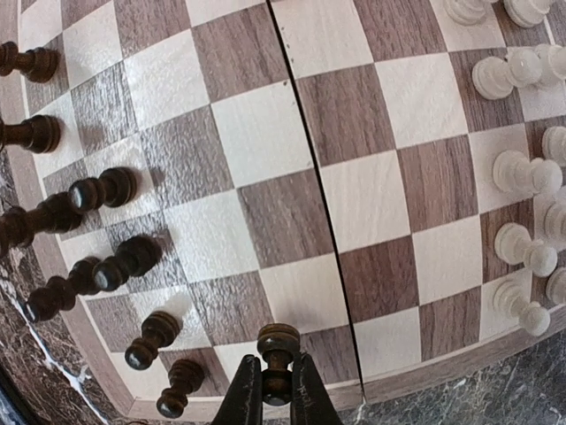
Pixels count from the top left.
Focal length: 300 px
From the camera's point of view, which is nearer: pixel (214, 386) or pixel (328, 149)? Answer: pixel (328, 149)
how about pixel (93, 131), is it farther than 1.9in from the camera Answer: yes
How far into the scene is pixel (239, 271), counting from the camera? Answer: approximately 4.3in
